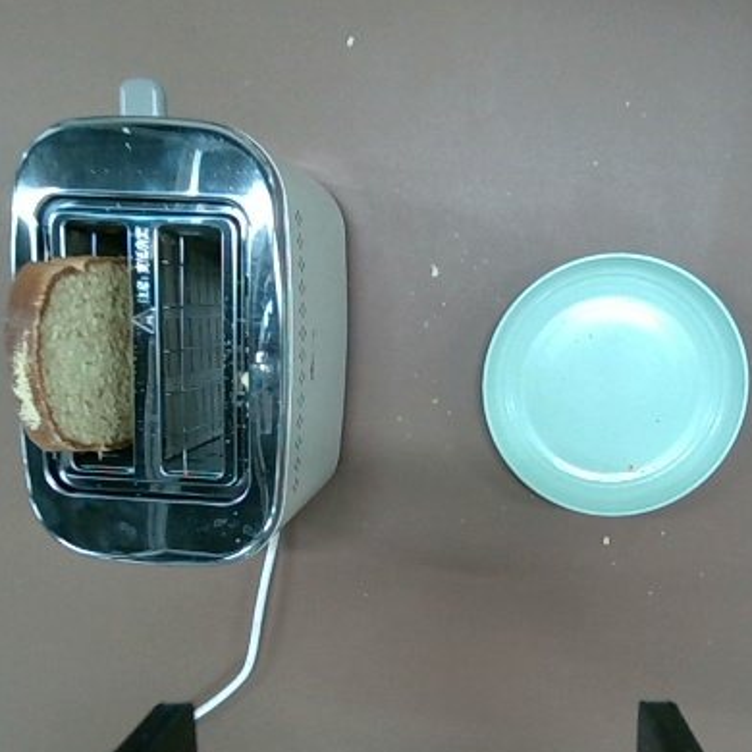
Prompt: Pretend the robot grabs the toaster and brings it to the pale green plate at <617, 359>. Does the gripper carry it left or right in the frame?
Response: Right

Prompt: Is the width of the pale green plate at <617, 359> under 40 cm?
Response: Yep

Prompt: If the toaster stays put, does the pale green plate at <617, 359> need a nudge closer to the camera or farther from the camera to meet it?
Response: Closer

Prompt: In the frame, which way do you look from the toaster to find the pale green plate at <617, 359>: down or up?
Response: Down

